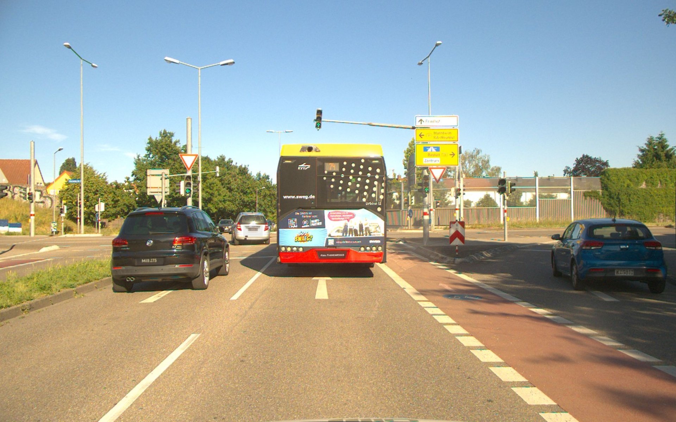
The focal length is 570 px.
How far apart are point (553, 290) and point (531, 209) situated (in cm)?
5162

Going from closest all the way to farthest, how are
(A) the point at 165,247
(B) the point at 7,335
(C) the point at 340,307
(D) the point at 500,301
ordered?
(B) the point at 7,335, (C) the point at 340,307, (D) the point at 500,301, (A) the point at 165,247

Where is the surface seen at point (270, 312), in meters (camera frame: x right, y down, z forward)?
(-1.12, 1.54, 8.76)

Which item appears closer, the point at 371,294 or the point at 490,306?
the point at 490,306

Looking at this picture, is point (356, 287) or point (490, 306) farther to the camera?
point (356, 287)

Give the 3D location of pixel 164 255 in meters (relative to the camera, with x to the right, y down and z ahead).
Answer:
(-3.33, 0.84, 10.59)

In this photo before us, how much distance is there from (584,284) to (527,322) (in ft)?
13.0

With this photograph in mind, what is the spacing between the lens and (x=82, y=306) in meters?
9.88

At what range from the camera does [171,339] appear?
23.0ft

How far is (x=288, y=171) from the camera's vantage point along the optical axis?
12.7 m

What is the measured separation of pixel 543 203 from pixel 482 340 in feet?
188

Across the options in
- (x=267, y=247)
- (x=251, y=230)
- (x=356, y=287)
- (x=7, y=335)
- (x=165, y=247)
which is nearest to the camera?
(x=7, y=335)

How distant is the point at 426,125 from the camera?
85.9 feet

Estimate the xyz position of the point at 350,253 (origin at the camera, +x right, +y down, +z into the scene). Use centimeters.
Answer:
(16, 98, 1275)

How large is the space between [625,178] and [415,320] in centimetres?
6110

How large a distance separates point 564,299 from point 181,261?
7.18m

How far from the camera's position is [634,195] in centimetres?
6029

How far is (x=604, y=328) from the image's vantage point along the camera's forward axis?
7828 millimetres

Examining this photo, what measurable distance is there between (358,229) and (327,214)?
0.81 metres

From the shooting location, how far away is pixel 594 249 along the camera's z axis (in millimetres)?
11254

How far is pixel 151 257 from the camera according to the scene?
1070cm

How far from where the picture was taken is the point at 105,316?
28.6 ft
